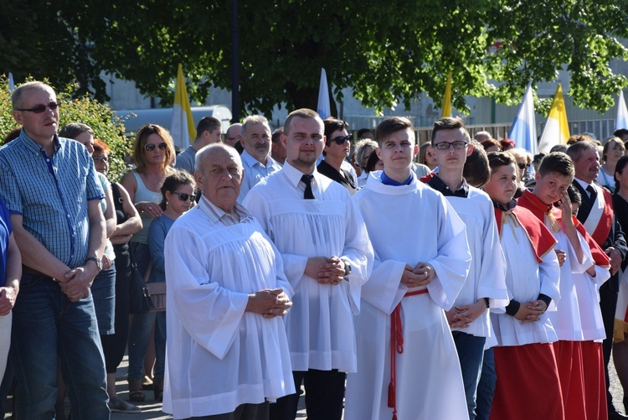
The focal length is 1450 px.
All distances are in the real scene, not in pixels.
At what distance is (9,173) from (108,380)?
376cm

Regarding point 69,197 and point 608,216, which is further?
point 608,216

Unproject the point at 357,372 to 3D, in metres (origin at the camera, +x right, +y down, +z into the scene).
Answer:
(0.26, 0.98, 8.76)

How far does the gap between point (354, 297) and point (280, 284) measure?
88cm

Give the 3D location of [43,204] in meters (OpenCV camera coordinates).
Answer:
(-1.50, -0.03, 8.02)

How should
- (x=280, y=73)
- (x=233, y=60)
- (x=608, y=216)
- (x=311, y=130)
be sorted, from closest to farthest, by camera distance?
(x=311, y=130) → (x=608, y=216) → (x=233, y=60) → (x=280, y=73)

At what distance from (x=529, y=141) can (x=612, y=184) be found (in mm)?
5353

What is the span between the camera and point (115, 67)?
29295 mm

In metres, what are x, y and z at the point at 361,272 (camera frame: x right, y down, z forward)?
(0.27, 0.36, 8.30)

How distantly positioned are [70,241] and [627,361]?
617 centimetres

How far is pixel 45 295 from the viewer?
8.03 meters

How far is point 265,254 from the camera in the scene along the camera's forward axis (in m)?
7.51

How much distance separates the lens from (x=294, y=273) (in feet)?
26.5

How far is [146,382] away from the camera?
13005 millimetres

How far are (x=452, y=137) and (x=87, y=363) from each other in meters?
2.64

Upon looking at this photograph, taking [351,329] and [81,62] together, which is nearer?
[351,329]

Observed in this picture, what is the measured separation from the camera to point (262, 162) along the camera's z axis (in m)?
12.1

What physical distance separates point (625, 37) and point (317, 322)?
25.2 m

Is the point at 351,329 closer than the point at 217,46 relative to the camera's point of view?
Yes

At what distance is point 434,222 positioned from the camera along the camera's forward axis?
8.76 m

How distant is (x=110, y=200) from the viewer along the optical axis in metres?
9.60

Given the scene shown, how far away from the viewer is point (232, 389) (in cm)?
713

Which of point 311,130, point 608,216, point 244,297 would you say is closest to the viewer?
point 244,297
